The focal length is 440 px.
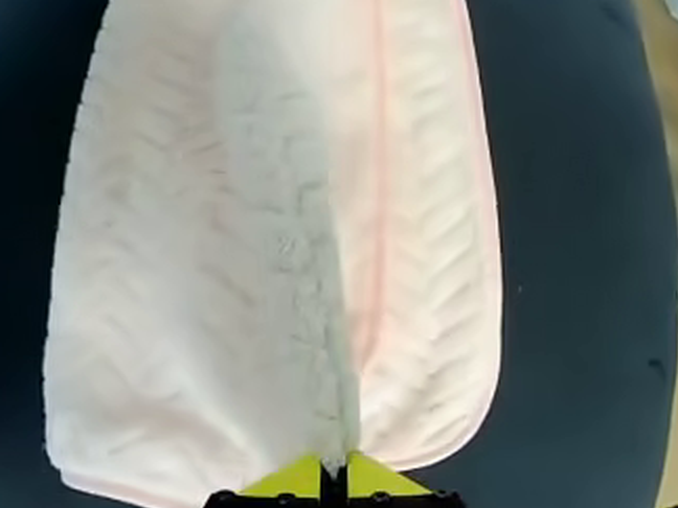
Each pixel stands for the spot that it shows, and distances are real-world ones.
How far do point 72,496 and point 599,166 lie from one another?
37.9cm

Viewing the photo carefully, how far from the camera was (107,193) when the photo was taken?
211 millimetres

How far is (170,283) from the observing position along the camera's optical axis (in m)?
0.18

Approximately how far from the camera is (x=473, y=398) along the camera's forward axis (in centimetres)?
21.0

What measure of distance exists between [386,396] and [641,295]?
18.3cm

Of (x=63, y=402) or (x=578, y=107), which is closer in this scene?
(x=63, y=402)

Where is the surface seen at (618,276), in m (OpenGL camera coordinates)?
(0.176, -0.010, -0.239)

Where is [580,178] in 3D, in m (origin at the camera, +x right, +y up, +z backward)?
(0.151, 0.051, -0.246)

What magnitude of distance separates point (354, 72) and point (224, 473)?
0.20 meters

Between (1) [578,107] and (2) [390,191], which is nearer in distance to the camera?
(2) [390,191]

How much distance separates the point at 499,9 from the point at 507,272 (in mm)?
187

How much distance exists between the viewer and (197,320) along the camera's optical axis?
0.580ft

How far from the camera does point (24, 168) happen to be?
0.21 m

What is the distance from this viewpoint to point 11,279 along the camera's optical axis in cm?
20.1

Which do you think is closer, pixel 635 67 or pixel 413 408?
pixel 413 408

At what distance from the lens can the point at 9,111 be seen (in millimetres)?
217

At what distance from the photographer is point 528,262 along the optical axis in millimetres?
233

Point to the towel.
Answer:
[266,220]
